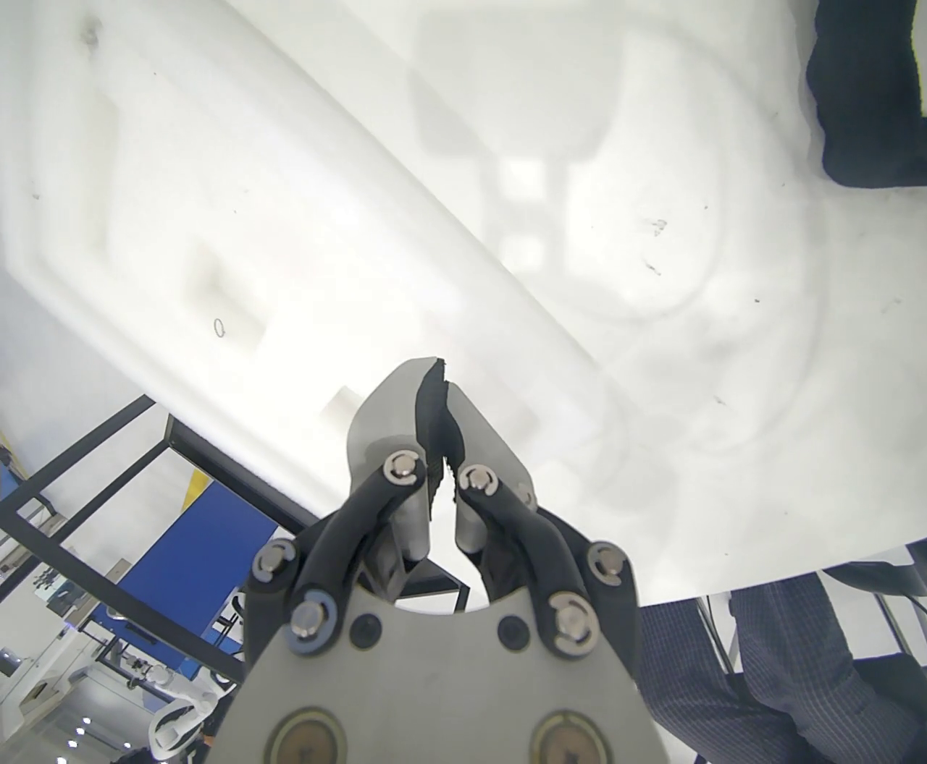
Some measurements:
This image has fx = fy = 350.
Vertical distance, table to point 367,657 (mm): 142
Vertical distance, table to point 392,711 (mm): 147
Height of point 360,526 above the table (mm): 120
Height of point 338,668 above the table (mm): 145
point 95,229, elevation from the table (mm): 33
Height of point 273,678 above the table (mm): 150
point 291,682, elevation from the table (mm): 149
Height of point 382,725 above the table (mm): 150
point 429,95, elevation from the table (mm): 0
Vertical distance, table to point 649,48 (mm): 0
